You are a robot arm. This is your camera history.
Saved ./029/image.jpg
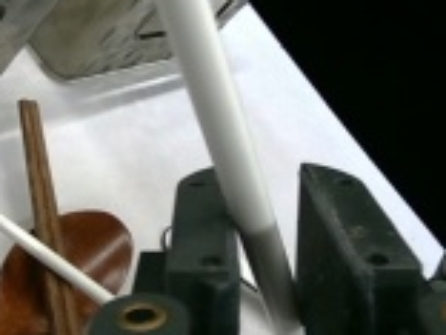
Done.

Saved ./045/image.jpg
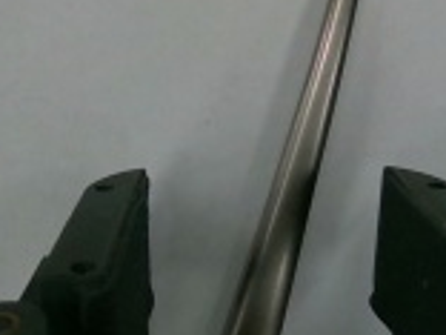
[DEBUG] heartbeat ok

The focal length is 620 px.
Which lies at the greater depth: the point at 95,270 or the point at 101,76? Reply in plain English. Between the point at 95,270 and the point at 101,76, the more distant from the lens is the point at 101,76.
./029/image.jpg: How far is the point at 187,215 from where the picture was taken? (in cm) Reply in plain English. The camera is separated from the point at 187,215 by 9.3 cm.
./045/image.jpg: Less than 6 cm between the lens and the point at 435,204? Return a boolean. False
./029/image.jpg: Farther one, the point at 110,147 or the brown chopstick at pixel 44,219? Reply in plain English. Comparing how far the point at 110,147 and the brown chopstick at pixel 44,219 are from the camera, the farther is the point at 110,147.
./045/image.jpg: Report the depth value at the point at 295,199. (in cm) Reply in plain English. Measured from the camera, the point at 295,199 is 11.7 cm away.
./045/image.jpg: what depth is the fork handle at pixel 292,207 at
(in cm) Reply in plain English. Measured from the camera, the fork handle at pixel 292,207 is 11.7 cm away.
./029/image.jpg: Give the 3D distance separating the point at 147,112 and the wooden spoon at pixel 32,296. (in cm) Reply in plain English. The segment joining the point at 147,112 and the wooden spoon at pixel 32,296 has a length of 15.8 cm.
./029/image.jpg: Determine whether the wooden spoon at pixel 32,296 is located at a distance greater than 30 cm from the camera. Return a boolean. False
